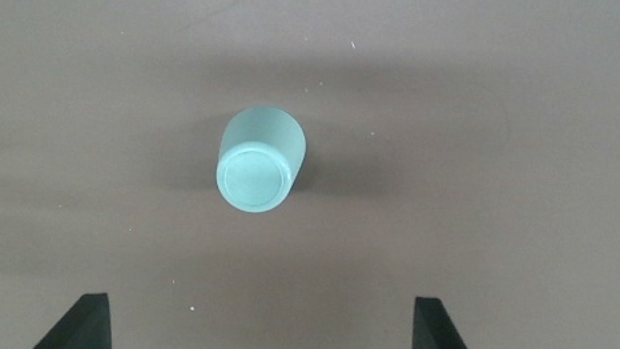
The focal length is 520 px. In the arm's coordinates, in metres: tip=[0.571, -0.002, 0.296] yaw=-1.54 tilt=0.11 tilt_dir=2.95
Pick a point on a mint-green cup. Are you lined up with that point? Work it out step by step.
Mint-green cup: at (264, 143)
Spot straight below the gripper: (293, 116)
Offset right in the picture ≈ -0.020 m
Offset up in the picture ≈ -0.004 m
Picture right, in the arm's axes = (cos(yaw), sin(yaw)) = (cos(-1.54), sin(-1.54)) = (0.031, -1.000)
Picture up, in the arm's axes = (-sin(yaw), cos(yaw)) = (1.000, 0.031)
Move = offset right × picture right + offset up × picture up = -0.020 × (0.031, -1.000) + (-0.004) × (1.000, 0.031) = (-0.005, 0.020) m
New position = tip + move = (0.571, -0.002) + (-0.005, 0.020) = (0.566, 0.018) m
Distance to move = √((-0.005)² + 0.020²) = 0.021 m
Lined up (within 0.02 m)? 0.021 ≥ 0.02, so no
